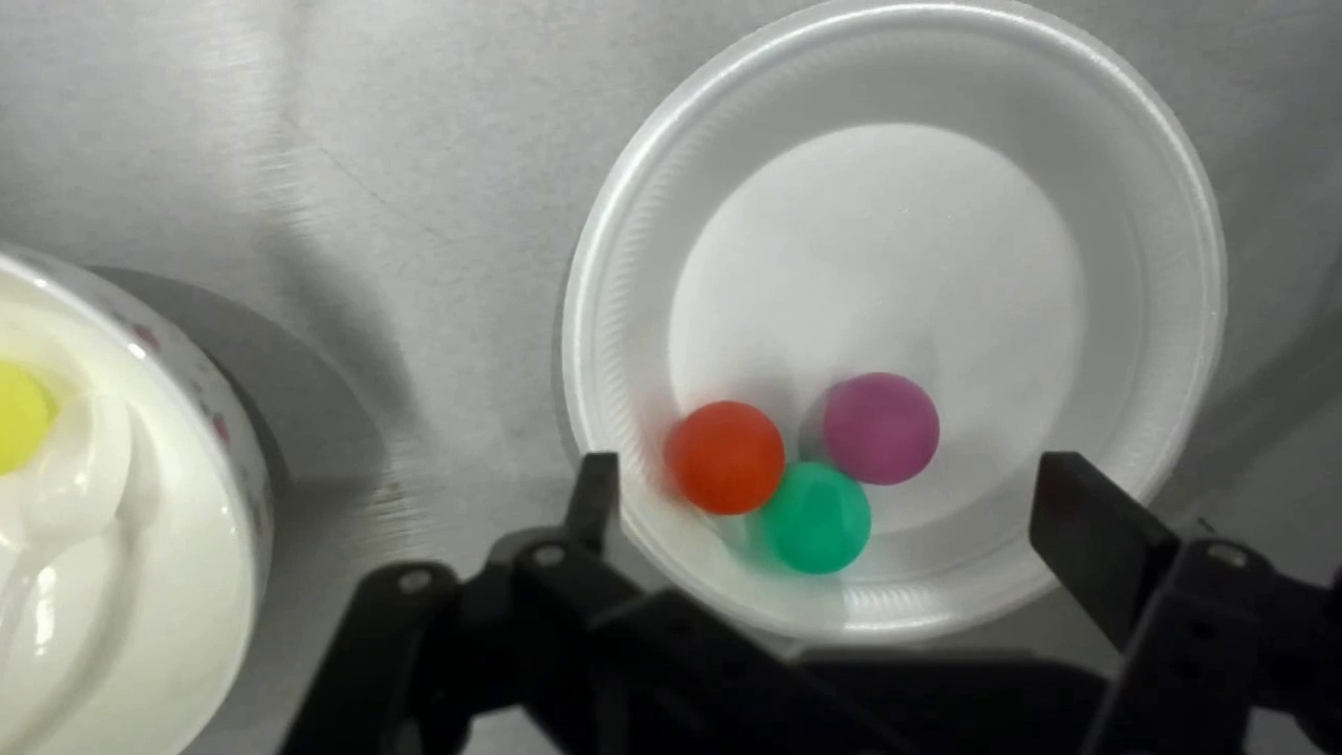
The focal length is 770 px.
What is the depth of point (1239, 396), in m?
0.30
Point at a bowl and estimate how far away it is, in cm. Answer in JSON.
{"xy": [178, 566], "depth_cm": 27.1}
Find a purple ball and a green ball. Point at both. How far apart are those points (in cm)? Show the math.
Purple ball: pixel (881, 429), depth ≈ 25.4 cm
Green ball: pixel (815, 517), depth ≈ 25.6 cm
Gap in the image plane ≈ 3.6 cm
Depth gap = 25.6 - 25.4 = 0.2 cm
Distance = √(gap in the image plane² + depth gap²) = √(3.6² + 0.2²) = 3.6 cm
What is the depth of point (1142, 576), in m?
0.12
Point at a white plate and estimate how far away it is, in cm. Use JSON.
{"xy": [944, 262], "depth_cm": 27.3}
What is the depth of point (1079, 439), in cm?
28.6
